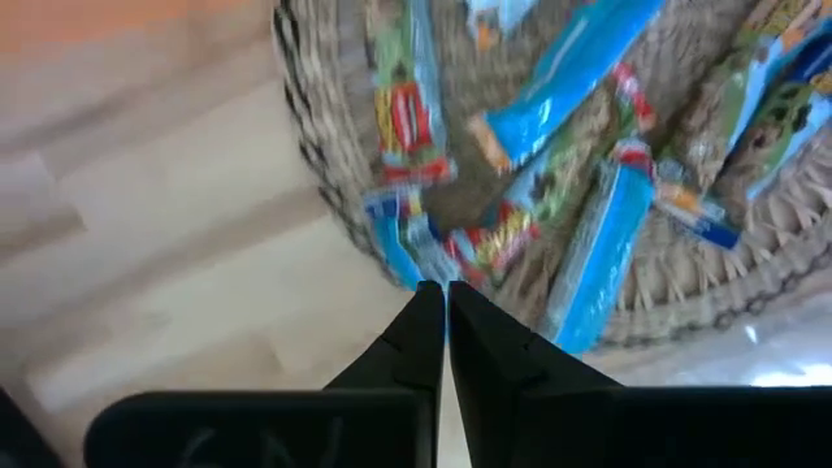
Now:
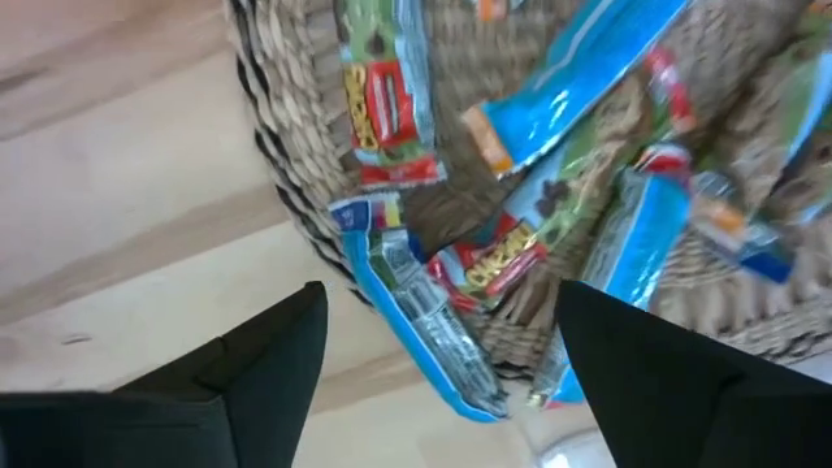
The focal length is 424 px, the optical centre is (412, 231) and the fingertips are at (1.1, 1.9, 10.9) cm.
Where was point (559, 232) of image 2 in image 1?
[549, 213]
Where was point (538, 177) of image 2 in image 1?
[530, 171]
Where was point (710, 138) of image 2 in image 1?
[668, 133]
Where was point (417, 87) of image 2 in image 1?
[432, 103]
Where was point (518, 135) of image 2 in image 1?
[513, 138]
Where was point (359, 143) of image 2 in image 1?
[386, 150]
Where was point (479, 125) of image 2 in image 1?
[481, 130]
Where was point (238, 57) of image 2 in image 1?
[286, 86]
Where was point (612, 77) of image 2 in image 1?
[586, 88]
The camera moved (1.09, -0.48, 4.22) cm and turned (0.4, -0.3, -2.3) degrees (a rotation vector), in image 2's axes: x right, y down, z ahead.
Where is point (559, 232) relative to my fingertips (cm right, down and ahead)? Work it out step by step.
Same point in image 1: (549, 213)
Lens distortion: small
Corrected for the turn = (549, 213) rotated by (-0.4, 0.3, 2.3) degrees = (552, 222)
Shift in y = 222 − 232 = -10 px
Pixels from centre = 222 − 231 = -9 px
Depth = (focal length × move down − pixels from centre × move ahead) ÷ shift = (424 × (-0.48) − (-9) × 4.22) ÷ (-10) = (-203.52 − (-37.98)) ÷ (-10) = -165.54 ÷ (-10) = 16.6 cm
Right of the camera = (x − centre x) × depth ÷ focal length = (559 − 412) × 16.6 ÷ 424 = 5.8 cm
Down from the camera = (y − centre y) × depth ÷ focal length = (232 − 231) × 16.6 ÷ 424 = 0.0 cm
From the fingertips = (right, down, depth) − fingertips = (5.8, 0.0, 16.6) − (1.1, 1.9, 10.9) = (4.7, -1.9, 5.7) cm
Would the fingertips close on that exact spot? no
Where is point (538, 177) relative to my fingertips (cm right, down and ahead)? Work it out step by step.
Same point in image 1: (530, 171)
Lens distortion: small
Corrected for the turn = (530, 171) rotated by (-0.4, 0.3, 2.3) degrees = (535, 179)
Shift in x = 535 − 538 = -3 px, too small to triangulate
Depth by eye ≈ 17.0 cm
Right of the camera = (x − centre x) × depth ÷ focal length = (538 − 412) × 17.0 ÷ 424 = 5.1 cm
Down from the camera = (y − centre y) × depth ÷ focal length = (177 − 231) × 17.0 ÷ 424 = -2.2 cm
From the fingertips = (right, down, depth) − fingertips = (5.1, -2.2, 17.0) − (1.1, 1.9, 10.9) = (4.0, -4.1, 6.1) cm
Would the fingertips close on that exact spot? no
